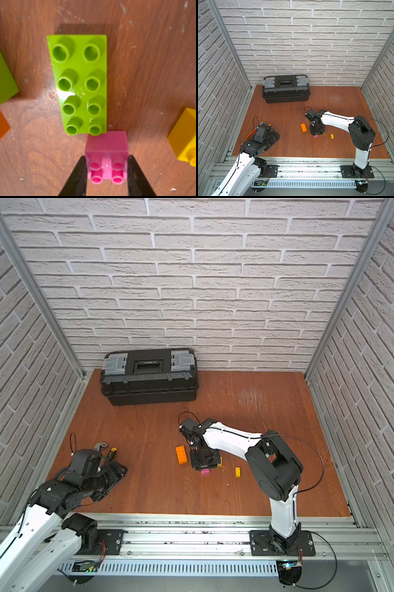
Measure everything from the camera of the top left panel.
Determine the physical width of the long lime-green brick at pixel x=79, y=82. Answer in a sentence. I'd estimate 2.8 centimetres.
What's the biggest dimension of the long lime-green brick at pixel x=79, y=82? Tell me briefly. Best guess, 5.7 centimetres.
What's the depth to the pink brick at pixel x=107, y=147? Answer in a sentence. That's 8.6 centimetres.
Depth estimate for the long lime-green brick at pixel x=79, y=82, please. Answer in a sentence. The depth is 7.0 centimetres.
